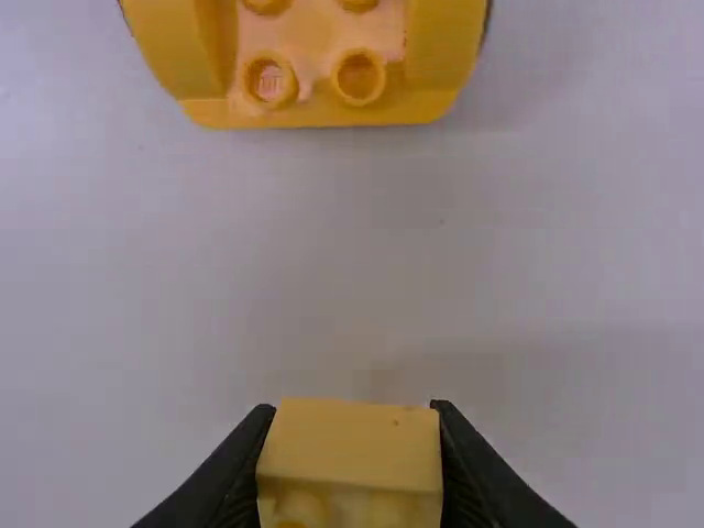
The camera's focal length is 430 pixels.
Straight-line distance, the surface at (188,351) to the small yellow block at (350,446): 58 millimetres.
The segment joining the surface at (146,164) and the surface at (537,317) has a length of 101 millimetres.
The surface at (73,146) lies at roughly 100 millimetres from the camera.
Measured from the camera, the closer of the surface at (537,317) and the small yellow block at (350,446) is the small yellow block at (350,446).
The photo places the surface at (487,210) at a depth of 100 millimetres.
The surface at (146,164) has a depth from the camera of 101 millimetres.
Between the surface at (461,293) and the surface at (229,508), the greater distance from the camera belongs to the surface at (461,293).
